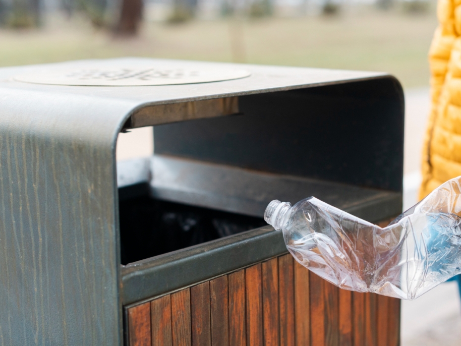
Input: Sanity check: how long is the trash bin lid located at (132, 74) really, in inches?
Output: Estimated 11 inches.
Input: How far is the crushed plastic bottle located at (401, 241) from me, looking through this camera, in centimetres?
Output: Estimated at 101 centimetres.
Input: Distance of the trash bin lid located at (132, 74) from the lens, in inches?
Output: About 45 inches.
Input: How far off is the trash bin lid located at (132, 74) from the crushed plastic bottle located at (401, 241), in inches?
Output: About 15 inches, straight-line.
